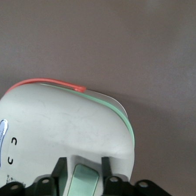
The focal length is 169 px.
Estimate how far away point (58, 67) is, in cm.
36.7
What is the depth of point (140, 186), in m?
0.101
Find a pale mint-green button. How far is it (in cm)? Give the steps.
Location: (83, 185)
Edge pixels: (70, 183), (95, 190)
Size in pixels = √((95 − 70)² + (190 − 183)²) = 26 px
Physical size ≈ 2.9 cm
Distance from the camera = focal length × physical size / size in pixels = 169 × 2.9 / 26 = 18.8 cm
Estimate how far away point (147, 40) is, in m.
0.332
